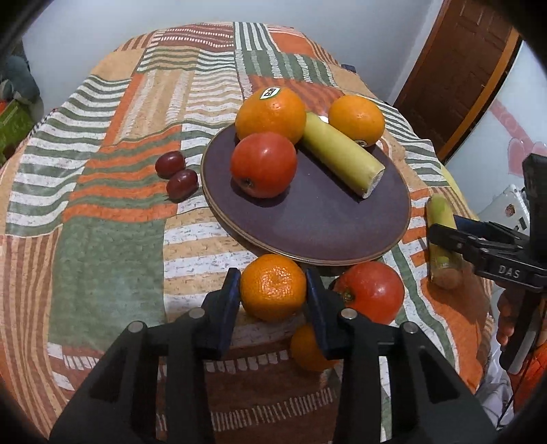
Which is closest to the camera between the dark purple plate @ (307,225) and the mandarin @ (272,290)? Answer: Pretty sure it's the mandarin.
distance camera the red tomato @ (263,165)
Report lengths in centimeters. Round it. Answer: Approximately 13cm.
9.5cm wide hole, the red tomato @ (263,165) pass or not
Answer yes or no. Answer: yes
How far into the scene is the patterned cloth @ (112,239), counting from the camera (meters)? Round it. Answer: Roughly 0.12m.
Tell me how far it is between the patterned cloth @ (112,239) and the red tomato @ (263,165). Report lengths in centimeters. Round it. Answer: Straight line: 12cm.
